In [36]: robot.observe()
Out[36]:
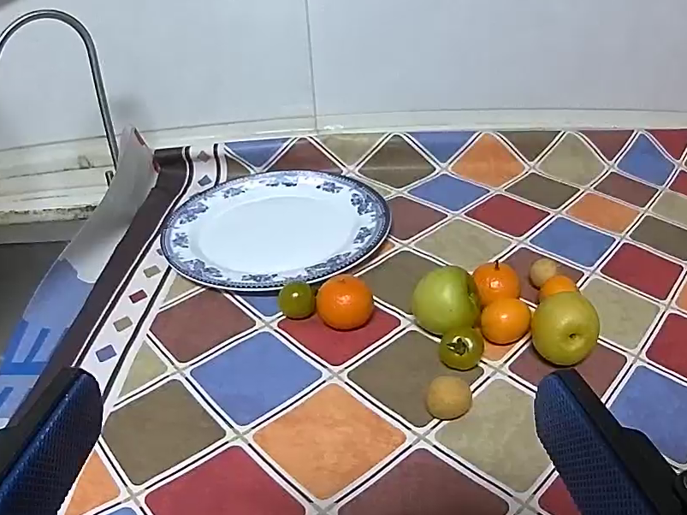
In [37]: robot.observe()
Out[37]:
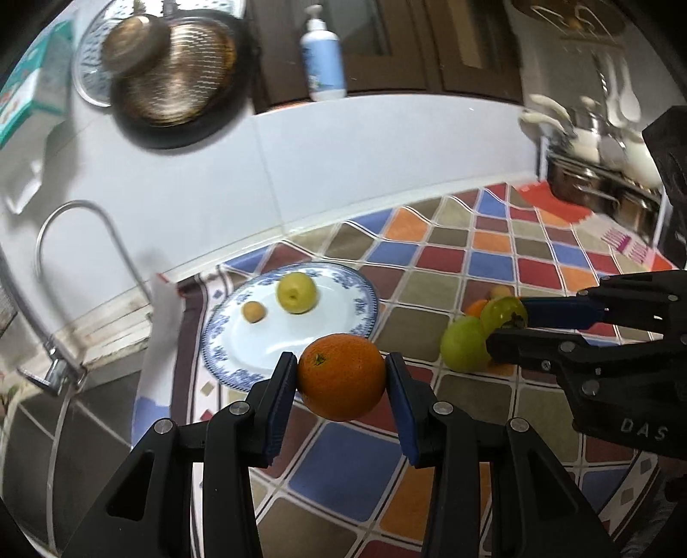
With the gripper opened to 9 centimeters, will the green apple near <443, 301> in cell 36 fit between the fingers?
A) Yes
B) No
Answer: A
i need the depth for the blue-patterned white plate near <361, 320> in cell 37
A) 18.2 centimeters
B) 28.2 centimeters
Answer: B
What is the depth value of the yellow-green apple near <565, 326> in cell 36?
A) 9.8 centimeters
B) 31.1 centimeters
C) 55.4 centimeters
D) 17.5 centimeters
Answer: B
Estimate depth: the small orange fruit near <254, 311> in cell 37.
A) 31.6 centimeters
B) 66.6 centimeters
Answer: A
